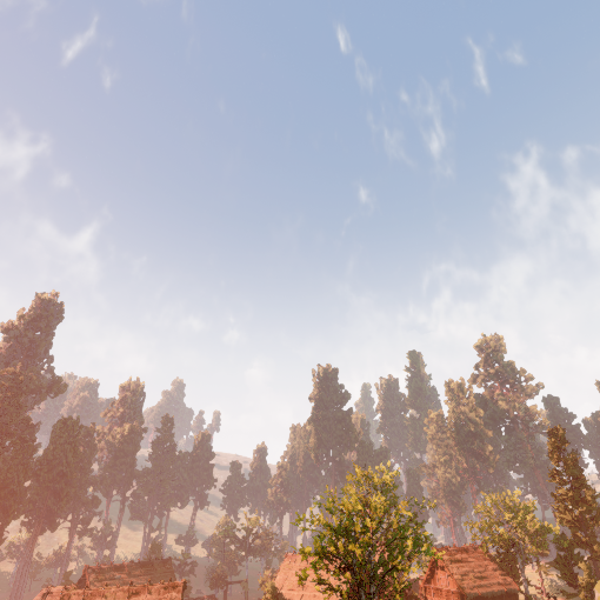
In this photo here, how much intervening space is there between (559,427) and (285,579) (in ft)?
156

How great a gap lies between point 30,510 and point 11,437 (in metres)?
13.6

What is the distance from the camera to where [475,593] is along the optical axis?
139ft

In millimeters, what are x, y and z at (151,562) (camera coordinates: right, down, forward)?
(-21893, 39576, 57039)

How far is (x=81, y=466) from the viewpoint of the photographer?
8190 centimetres

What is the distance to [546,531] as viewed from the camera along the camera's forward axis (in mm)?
46103

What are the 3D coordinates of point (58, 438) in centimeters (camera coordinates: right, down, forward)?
(-4623, 2704, 7558)

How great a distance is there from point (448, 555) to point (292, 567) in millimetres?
20797

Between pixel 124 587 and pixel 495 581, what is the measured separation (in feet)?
140

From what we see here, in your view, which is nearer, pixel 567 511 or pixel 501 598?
pixel 501 598

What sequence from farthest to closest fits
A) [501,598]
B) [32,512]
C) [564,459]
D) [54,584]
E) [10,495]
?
[54,584] > [32,512] > [10,495] > [564,459] > [501,598]

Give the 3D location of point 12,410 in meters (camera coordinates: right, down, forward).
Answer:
(-49.27, 19.31, 68.28)

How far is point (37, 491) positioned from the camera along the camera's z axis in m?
70.2

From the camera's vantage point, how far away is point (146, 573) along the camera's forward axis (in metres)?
55.2

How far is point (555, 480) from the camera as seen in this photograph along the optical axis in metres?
54.1

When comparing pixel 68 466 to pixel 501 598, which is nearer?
pixel 501 598

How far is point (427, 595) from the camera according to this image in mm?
47706

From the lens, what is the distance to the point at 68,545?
75.1m

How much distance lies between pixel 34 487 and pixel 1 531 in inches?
281

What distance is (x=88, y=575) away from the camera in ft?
166

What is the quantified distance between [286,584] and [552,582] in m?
50.2

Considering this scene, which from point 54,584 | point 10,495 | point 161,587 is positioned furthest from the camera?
point 54,584
